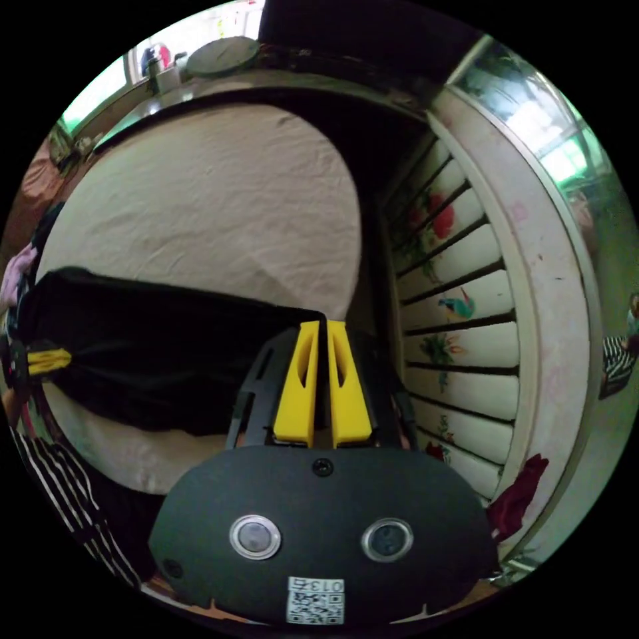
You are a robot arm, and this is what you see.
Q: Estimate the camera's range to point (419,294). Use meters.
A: Roughly 0.665 m
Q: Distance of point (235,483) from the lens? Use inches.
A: Roughly 1.5 in
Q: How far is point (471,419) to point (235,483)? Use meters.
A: Roughly 0.633 m
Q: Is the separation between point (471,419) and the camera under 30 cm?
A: No
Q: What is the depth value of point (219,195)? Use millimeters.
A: Roughly 251 mm
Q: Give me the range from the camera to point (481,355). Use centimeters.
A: Roughly 39.1 cm
